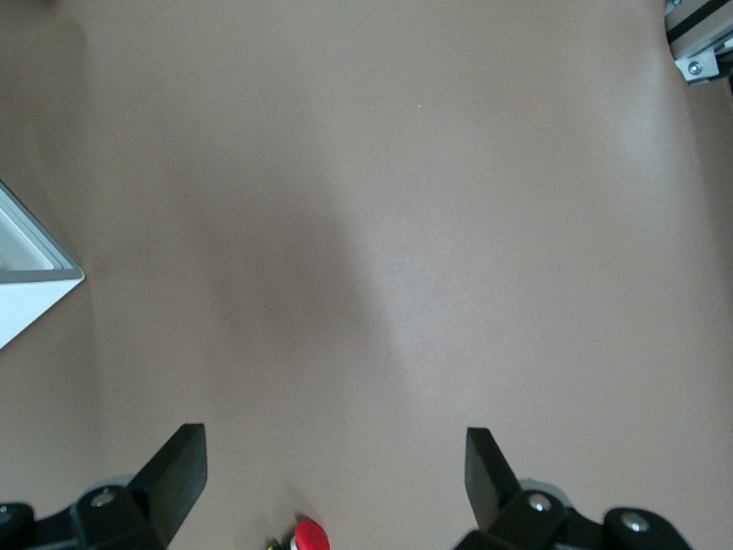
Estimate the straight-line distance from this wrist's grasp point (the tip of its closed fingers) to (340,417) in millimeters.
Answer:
243

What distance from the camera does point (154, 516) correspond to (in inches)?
4.48

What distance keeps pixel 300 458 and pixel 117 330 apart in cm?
19.9

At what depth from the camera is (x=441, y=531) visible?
1.325ft

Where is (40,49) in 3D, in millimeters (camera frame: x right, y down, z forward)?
(-283, -195, 378)

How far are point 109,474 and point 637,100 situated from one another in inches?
22.76

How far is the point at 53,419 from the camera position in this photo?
1.288 feet

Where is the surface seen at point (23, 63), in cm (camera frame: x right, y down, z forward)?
(-29.8, -18.3, 37.9)

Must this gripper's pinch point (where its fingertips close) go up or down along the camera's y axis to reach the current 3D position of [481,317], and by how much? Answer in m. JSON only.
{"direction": "up", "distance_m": 0.023}

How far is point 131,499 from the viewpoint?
107 mm

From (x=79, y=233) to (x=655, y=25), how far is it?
1.759 feet

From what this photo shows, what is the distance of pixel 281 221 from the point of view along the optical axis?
0.39 metres

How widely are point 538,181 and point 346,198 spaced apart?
0.17 metres

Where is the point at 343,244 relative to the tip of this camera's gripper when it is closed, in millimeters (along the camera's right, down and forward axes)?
(-12, -88, 227)

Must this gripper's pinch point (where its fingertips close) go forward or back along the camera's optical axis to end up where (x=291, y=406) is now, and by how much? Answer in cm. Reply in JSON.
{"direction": "forward", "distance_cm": 23.2}

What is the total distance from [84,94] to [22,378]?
256mm

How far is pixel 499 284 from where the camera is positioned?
39.5cm

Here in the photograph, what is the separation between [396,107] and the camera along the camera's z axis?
1.266 ft

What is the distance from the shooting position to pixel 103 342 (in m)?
0.39

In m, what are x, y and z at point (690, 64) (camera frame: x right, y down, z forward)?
(0.275, -0.182, 0.377)

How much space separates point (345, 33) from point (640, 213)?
0.31 meters

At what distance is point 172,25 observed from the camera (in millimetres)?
379
